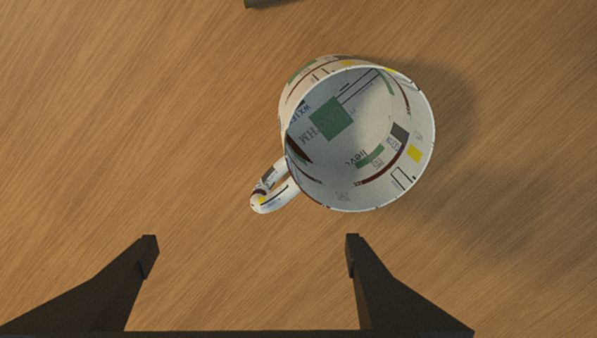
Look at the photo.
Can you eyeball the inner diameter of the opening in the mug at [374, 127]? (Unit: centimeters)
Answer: 7.6 centimetres
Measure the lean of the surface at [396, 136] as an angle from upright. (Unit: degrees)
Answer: 0°
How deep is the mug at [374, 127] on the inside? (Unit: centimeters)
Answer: 6.4 centimetres
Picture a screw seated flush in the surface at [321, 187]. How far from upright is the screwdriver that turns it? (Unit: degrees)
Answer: 90°
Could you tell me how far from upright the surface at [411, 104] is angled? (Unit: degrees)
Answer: 0°
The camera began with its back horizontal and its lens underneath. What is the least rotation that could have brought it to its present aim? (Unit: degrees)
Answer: 22°
